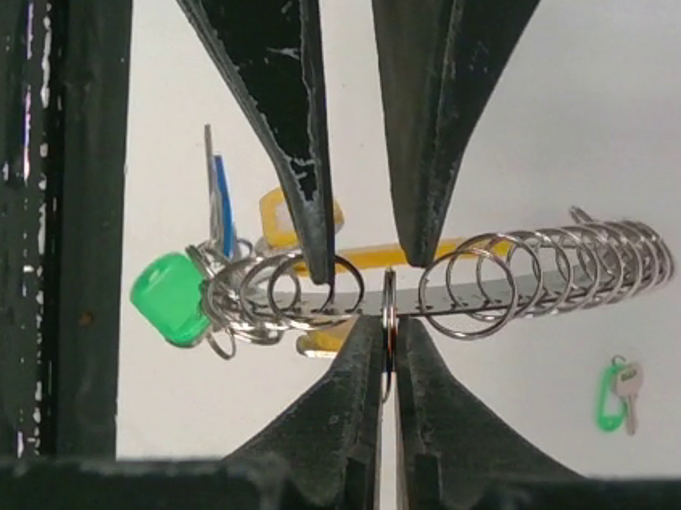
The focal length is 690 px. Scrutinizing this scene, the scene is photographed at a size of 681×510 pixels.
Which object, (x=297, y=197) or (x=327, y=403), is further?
(x=297, y=197)

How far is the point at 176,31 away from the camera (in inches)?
15.66

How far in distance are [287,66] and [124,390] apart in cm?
34.1

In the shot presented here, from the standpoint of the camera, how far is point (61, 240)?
400 millimetres

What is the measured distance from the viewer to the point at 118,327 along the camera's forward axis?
411mm

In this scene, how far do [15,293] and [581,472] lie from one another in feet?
1.260

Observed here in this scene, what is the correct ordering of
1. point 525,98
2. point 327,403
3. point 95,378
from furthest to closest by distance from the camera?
point 525,98
point 95,378
point 327,403

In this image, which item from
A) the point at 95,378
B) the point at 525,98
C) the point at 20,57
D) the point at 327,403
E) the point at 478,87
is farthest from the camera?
the point at 525,98

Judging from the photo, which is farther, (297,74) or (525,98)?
(525,98)

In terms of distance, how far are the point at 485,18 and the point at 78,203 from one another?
1.098 feet

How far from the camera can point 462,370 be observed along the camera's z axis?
0.454 metres

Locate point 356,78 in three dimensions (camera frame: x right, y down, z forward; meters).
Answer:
(0.010, -0.108, 0.421)

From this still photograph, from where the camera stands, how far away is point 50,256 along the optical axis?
397 millimetres

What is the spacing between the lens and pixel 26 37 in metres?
0.380

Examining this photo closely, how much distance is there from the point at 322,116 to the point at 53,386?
0.340 meters

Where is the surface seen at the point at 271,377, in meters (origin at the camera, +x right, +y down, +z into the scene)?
(-0.041, 0.075, 0.428)

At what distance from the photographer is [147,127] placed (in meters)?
0.400

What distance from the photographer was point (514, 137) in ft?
1.464

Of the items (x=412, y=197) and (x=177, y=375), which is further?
(x=177, y=375)

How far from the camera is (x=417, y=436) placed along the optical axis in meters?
0.084

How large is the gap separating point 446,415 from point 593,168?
16.17 inches

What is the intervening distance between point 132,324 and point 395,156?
29.6 cm

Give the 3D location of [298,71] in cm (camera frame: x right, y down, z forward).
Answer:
(-0.7, -3.0, 11.2)
